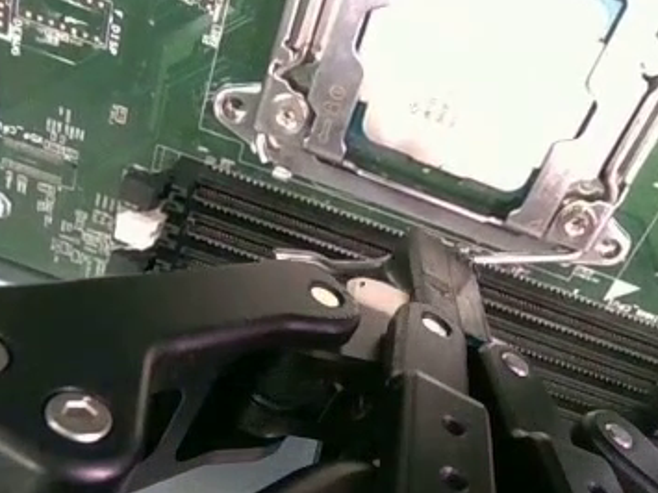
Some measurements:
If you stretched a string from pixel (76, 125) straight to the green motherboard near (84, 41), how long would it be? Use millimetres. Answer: 20 millimetres.
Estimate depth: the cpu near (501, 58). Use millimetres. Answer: 152 millimetres.
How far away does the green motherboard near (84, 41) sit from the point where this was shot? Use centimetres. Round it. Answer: 17 centimetres.
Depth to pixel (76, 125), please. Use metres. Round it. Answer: 0.18 metres.
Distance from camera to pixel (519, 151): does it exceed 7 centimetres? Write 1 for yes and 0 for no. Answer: 1
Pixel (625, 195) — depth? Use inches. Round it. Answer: 7 inches.
